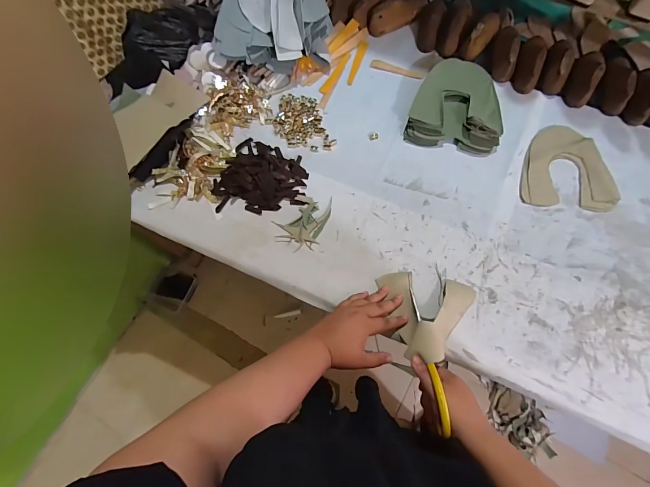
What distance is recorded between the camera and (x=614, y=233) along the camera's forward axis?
588mm

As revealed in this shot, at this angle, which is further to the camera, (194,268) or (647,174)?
(194,268)

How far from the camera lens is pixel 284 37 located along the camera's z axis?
63.3cm

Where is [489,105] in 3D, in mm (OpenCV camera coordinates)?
(310, -260, 626)

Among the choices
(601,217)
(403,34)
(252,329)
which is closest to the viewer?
(601,217)

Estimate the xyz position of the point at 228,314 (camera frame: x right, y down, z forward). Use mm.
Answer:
(-390, 285, 1333)

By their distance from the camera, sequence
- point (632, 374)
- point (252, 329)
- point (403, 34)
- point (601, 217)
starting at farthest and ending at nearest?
1. point (252, 329)
2. point (403, 34)
3. point (601, 217)
4. point (632, 374)

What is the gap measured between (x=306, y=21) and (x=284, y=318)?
0.997 m

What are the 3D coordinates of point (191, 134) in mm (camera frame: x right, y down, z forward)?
(-261, -213, 649)

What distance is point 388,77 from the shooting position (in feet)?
2.317

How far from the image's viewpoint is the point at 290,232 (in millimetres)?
595

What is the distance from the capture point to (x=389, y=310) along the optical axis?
20.87 inches

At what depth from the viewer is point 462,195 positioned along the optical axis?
0.612 m

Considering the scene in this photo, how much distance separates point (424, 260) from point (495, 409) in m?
0.923

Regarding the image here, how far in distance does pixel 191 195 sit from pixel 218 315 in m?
0.825

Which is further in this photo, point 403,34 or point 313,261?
point 403,34

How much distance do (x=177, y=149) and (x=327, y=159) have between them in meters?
0.288

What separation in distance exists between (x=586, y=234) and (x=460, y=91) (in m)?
0.347

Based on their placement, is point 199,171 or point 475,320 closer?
point 475,320

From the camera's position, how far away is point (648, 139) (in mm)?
627

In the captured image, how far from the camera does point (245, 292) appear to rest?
53.30 inches

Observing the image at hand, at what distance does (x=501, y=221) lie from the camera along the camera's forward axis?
595mm

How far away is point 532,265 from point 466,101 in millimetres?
331
